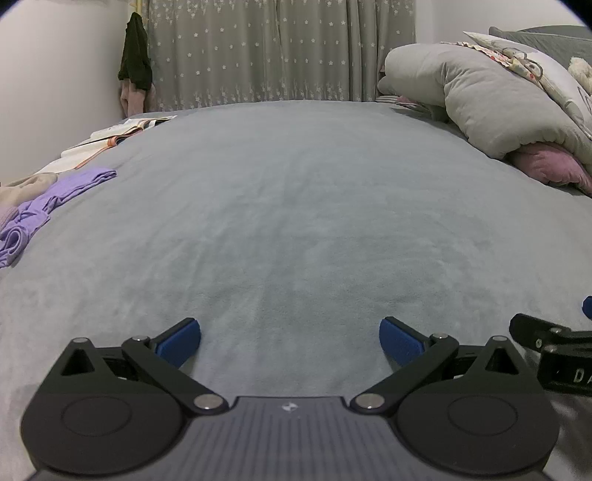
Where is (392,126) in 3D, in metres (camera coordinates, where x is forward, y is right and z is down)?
(0.629, 0.272, -0.336)

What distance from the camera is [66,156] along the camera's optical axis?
669 mm

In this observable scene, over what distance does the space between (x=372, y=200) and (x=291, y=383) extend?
0.681ft

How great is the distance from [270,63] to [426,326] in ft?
7.51

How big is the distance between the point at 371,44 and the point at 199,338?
2.41 meters

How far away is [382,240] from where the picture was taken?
21.2 cm

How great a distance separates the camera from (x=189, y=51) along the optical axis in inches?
67.88

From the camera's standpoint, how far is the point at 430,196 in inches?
11.01

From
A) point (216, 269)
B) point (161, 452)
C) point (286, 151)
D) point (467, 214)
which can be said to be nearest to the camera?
point (161, 452)

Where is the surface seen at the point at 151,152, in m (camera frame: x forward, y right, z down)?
(0.501, -0.292, -0.215)

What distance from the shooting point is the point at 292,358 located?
131 mm

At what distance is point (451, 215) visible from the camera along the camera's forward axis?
245 mm

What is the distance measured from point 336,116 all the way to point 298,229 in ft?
2.15

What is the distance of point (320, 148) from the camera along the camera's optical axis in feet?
1.42

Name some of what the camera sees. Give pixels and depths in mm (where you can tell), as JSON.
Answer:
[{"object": "grey duvet", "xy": [481, 96], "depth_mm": 441}, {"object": "grey bed", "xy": [296, 207], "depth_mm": 258}, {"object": "open book", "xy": [122, 135], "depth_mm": 761}, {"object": "starred curtain", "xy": [281, 52], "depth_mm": 1743}, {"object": "beige garment", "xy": [26, 189]}, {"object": "crumpled purple garment", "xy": [41, 207]}]

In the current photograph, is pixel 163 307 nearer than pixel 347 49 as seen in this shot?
Yes

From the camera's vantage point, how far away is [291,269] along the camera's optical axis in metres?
0.19

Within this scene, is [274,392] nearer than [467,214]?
Yes
